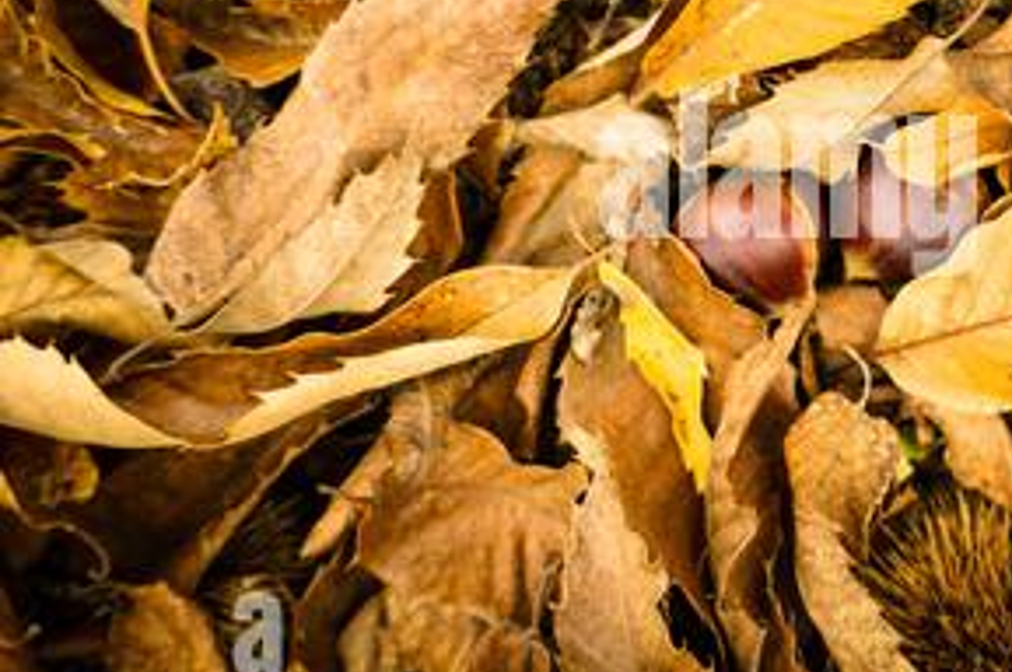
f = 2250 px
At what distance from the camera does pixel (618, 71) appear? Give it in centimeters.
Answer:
approx. 43.2 centimeters
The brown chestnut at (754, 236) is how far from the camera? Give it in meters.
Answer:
approx. 0.423 meters
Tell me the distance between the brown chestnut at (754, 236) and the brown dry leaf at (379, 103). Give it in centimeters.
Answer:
approx. 7.4 centimeters
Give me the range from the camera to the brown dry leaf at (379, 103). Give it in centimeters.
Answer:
approx. 41.1 centimeters
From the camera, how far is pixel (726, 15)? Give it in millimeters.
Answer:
approx. 422 millimeters
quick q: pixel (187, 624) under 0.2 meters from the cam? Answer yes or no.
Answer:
no
